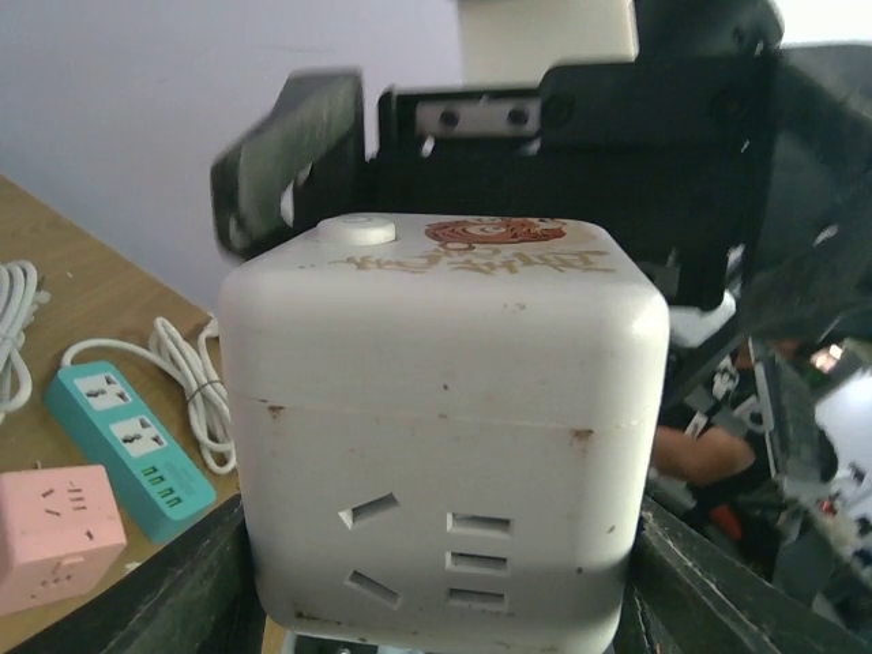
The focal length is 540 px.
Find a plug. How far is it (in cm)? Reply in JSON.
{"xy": [61, 530], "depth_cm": 30.5}
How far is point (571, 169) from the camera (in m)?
0.134
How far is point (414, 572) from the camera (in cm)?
7.3
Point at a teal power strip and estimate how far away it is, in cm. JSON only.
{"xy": [158, 484], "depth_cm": 40.4}
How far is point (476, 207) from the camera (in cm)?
14.4
